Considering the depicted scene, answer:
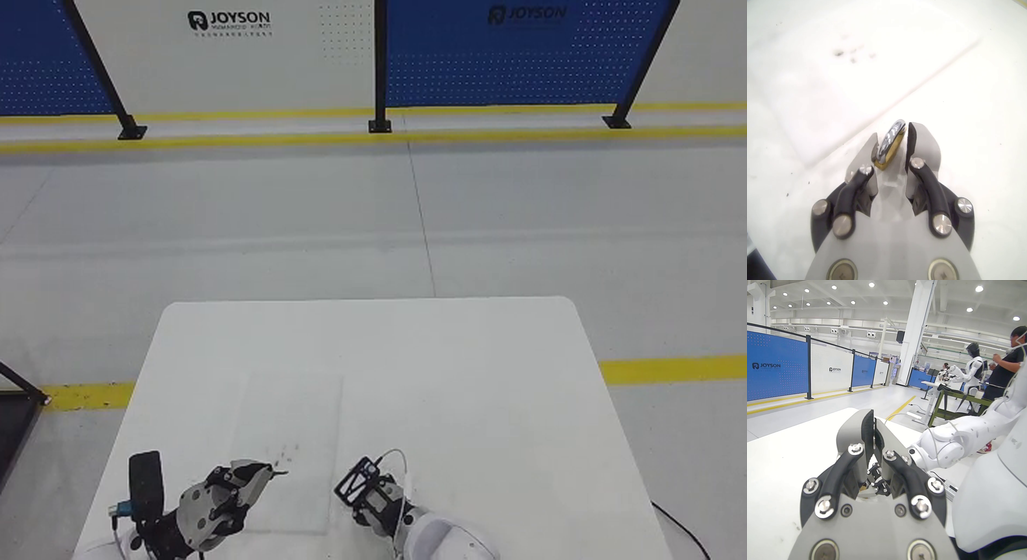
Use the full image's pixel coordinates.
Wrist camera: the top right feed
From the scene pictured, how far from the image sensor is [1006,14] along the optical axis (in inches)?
8.16

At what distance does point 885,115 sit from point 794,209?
137mm

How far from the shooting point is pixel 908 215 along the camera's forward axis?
13.1 cm

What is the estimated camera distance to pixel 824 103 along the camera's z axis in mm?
165

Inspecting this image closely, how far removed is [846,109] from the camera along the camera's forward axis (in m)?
0.16

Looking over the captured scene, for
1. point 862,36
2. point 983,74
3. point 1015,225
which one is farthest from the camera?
point 862,36

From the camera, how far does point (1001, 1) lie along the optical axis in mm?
221

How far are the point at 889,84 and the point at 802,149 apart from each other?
12.8cm

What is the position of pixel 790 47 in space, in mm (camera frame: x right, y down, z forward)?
(-144, -137, 191)

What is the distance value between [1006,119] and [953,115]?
0.07 metres

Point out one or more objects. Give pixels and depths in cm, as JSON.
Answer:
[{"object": "brass padlock", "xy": [888, 147], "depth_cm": 10.2}, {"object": "thin white mat", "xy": [833, 65], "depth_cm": 17.9}]

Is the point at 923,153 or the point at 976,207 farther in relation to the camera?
the point at 976,207

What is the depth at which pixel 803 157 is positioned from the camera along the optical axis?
5.89 inches

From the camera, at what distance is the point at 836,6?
21.3cm

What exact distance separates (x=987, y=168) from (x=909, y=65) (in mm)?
161

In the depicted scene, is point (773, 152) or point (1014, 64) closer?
point (773, 152)

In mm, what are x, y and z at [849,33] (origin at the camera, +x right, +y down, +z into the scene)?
(-58, -162, 194)

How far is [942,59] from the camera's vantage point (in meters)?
0.18
